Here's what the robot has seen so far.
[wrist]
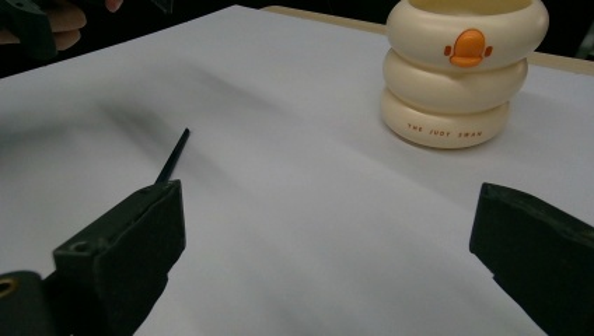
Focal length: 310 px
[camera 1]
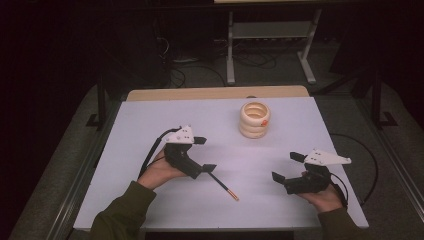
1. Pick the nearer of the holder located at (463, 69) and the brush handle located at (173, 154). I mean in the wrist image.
The holder.
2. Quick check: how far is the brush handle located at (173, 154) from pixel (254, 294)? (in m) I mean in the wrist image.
~0.16 m.
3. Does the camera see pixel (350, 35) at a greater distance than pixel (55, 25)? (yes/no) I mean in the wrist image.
Yes.
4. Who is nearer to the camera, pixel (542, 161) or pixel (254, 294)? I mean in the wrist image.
Pixel (254, 294).
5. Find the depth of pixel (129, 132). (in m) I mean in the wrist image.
~0.32 m.
